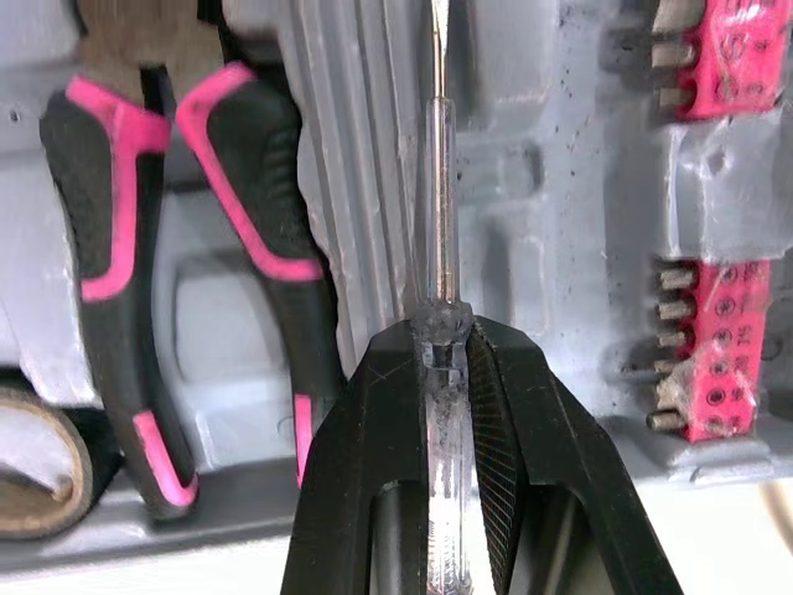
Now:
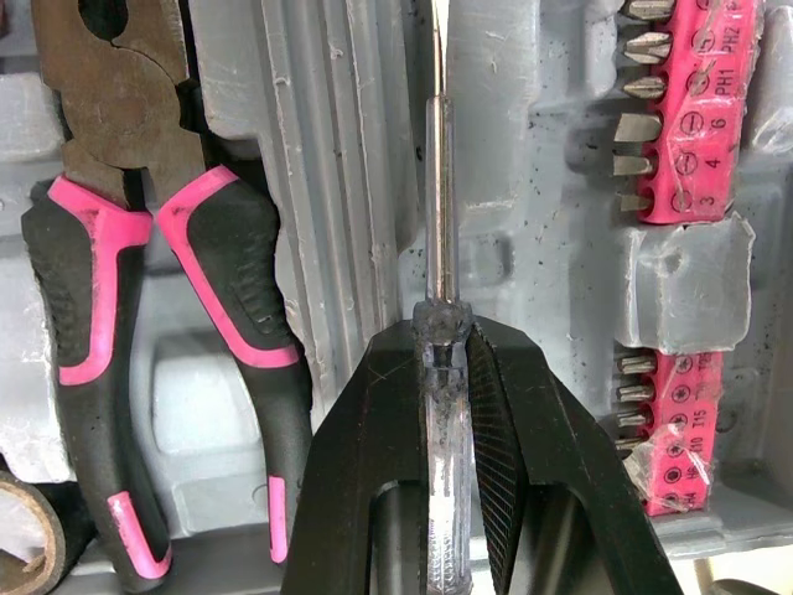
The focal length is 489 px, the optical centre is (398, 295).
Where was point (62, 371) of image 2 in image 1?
[84, 285]
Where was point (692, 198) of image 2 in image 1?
[738, 86]
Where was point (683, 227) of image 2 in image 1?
[728, 120]
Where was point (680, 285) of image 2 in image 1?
[724, 188]
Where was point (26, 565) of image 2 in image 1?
[54, 493]
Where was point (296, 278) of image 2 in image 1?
[320, 179]
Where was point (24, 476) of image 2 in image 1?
[49, 397]
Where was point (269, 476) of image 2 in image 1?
[295, 397]
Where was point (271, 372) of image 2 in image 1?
[295, 286]
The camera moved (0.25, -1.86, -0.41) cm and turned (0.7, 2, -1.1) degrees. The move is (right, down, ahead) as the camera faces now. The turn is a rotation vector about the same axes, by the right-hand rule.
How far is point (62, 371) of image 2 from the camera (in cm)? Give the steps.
Same point in image 1: (84, 285)
Lens distortion: small
Without the rotation = (84, 285) rotated by (-0.7, -2, 1.1) degrees = (60, 284)
Disparity in y = 284 - 371 = -87 px
Pixels from centre = 284 - 295 = -11 px
Depth = (focal length * move down - pixels from centre * move ahead) / disparity = (489 * (-1.86) - (-11) * (-0.41)) / (-87) = (-909.54 - 4.51) / (-87) = -914.05 / (-87) = 10.5 cm
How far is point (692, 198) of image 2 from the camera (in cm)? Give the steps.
Same point in image 1: (738, 86)
Lens distortion: small
Without the rotation = (738, 86) rotated by (-0.7, -2, 1.1) degrees = (715, 104)
Disparity in y = 104 - 198 = -94 px
Pixels from centre = 104 - 295 = -191 px
Depth = (focal length * move down - pixels from centre * move ahead) / disparity = (489 * (-1.86) - (-191) * (-0.41)) / (-94) = (-909.54 - 78.31) / (-94) = -987.85 / (-94) = 10.5 cm
